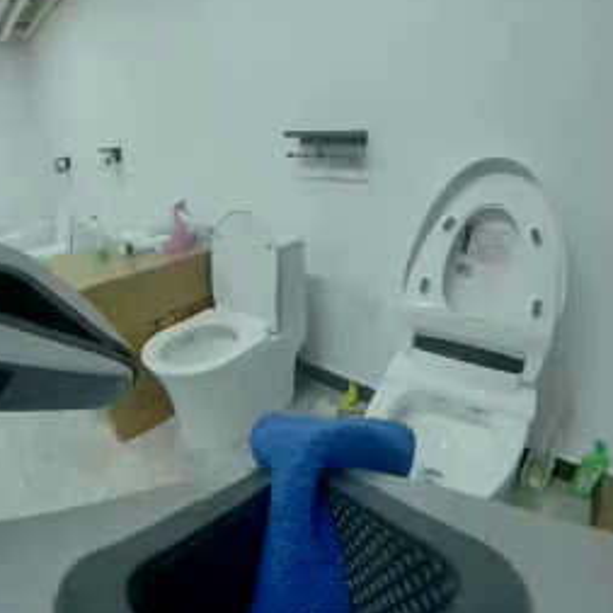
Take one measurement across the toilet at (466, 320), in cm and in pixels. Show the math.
Actual size: about 40.3 cm
Edge pixels: (402, 303), (549, 343)
Size in pixels = sqrt((549 - 402)^2 + (343 - 303)^2) = 152 px
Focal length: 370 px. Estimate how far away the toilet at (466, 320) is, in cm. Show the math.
Distance = focal length * actual size / size in pixels = 370 * 40.3 / 152 = 98.1 cm
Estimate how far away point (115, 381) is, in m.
0.152
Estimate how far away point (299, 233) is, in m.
1.512
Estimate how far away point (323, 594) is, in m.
0.085
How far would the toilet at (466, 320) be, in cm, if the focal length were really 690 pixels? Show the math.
Distance = focal length * actual size / size in pixels = 690 * 40.3 / 152 = 182.9 cm
